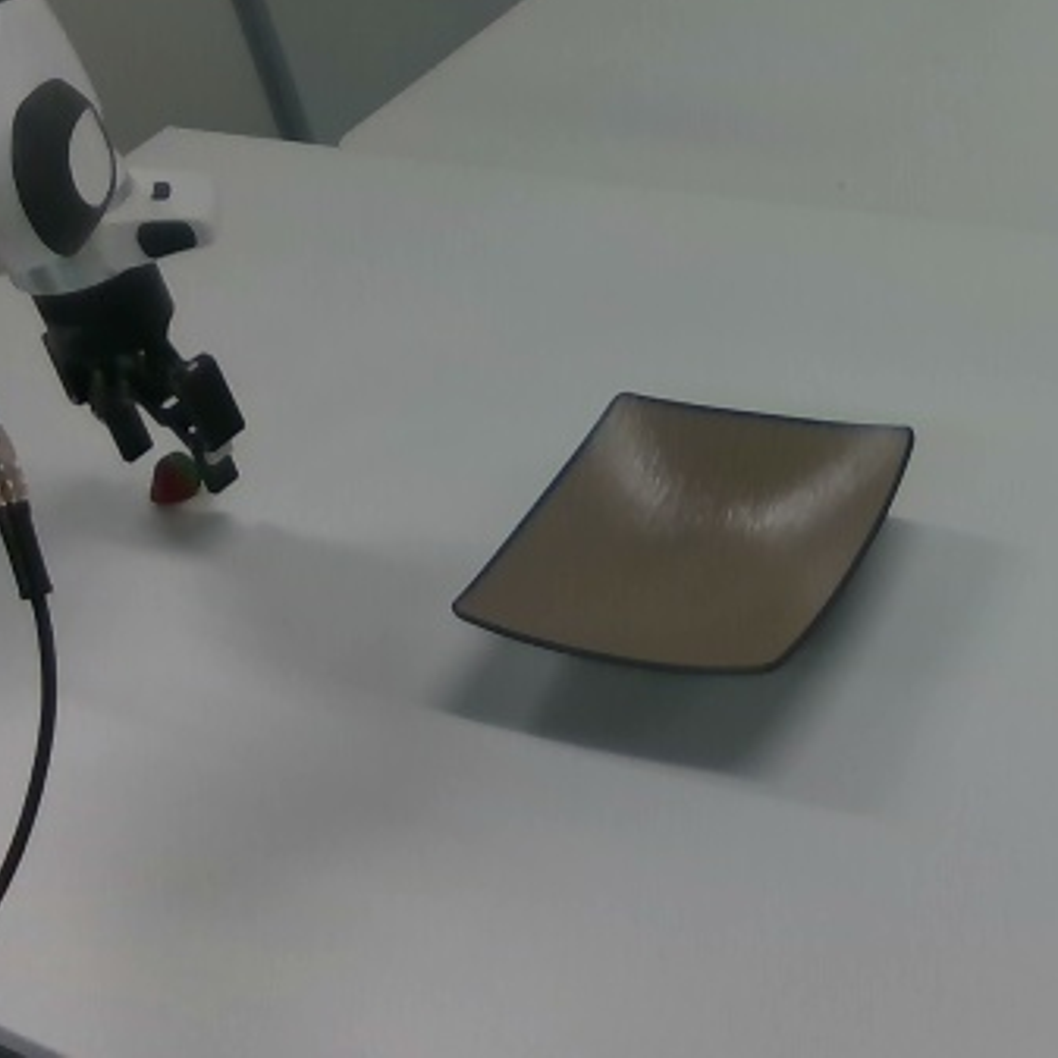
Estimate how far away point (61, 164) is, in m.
1.02
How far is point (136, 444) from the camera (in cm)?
129.4
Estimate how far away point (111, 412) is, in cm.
127.3
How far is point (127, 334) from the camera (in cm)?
117.6
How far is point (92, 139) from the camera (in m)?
1.07
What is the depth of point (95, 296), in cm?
115.8
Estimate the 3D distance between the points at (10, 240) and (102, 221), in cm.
11.4
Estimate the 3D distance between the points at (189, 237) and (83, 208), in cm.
11.4
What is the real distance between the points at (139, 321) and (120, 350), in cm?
2.1
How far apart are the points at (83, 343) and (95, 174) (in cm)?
15.2
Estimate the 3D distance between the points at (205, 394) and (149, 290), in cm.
7.3
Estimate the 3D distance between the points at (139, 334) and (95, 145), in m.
0.15
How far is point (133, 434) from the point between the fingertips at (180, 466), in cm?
4.4
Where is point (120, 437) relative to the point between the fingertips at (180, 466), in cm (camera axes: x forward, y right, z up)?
0.7, -4.2, 1.8
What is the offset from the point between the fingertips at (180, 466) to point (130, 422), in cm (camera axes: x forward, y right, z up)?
1.1, -3.7, 2.9
